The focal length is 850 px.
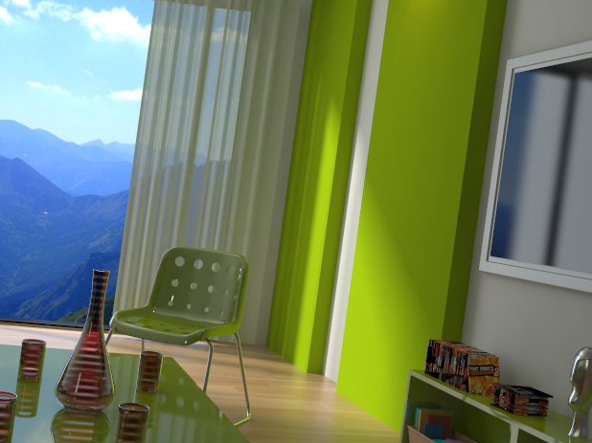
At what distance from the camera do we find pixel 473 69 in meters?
3.86

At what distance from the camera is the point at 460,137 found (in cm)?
390

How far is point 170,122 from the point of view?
19.0 feet

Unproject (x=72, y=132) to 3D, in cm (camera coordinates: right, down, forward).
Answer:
(-308, -123, 1164)

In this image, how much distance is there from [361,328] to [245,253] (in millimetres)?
1528

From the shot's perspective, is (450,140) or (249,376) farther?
(249,376)

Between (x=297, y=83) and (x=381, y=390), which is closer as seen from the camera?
(x=381, y=390)

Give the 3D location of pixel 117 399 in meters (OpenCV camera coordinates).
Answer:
(-0.54, 0.54, 2.58)

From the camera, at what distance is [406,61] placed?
4535 mm

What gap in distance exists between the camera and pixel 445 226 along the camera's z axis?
3.92 metres

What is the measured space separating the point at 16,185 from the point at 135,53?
95.9 inches

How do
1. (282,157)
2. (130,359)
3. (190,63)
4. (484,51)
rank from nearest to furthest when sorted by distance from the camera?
(130,359)
(484,51)
(190,63)
(282,157)

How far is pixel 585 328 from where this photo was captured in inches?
121

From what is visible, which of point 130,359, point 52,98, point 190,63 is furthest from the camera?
point 52,98

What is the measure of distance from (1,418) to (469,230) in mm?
2439

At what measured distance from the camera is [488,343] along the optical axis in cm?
366

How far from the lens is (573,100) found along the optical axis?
3258mm

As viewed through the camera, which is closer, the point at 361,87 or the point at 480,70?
the point at 480,70

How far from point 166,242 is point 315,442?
2.44 m

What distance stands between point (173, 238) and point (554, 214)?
3.12m

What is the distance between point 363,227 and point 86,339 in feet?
8.62

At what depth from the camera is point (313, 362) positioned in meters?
5.36

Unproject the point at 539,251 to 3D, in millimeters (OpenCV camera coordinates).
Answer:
(954, 116, 3342)
